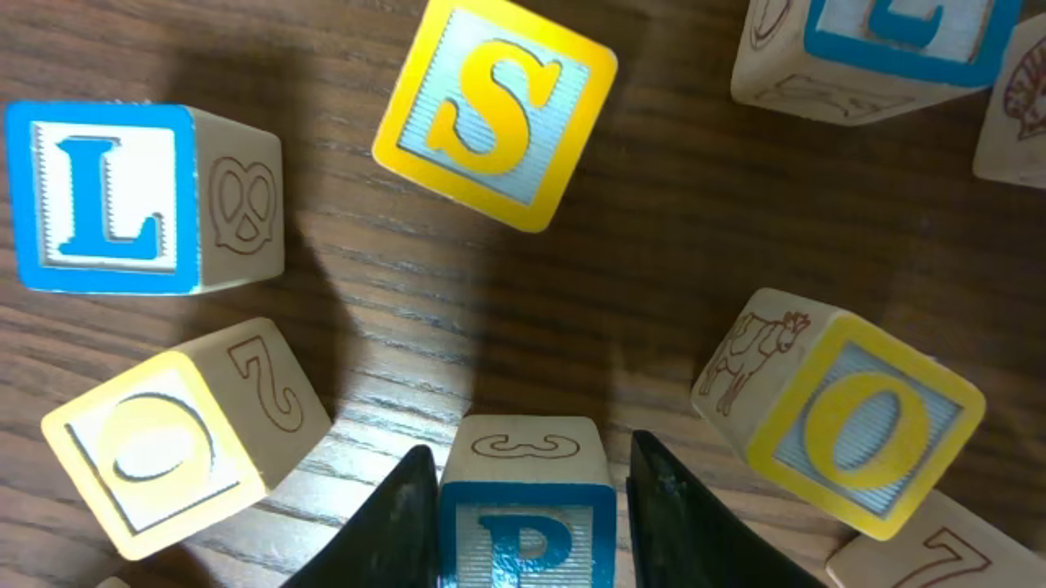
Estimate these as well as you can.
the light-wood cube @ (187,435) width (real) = 3 centimeters.
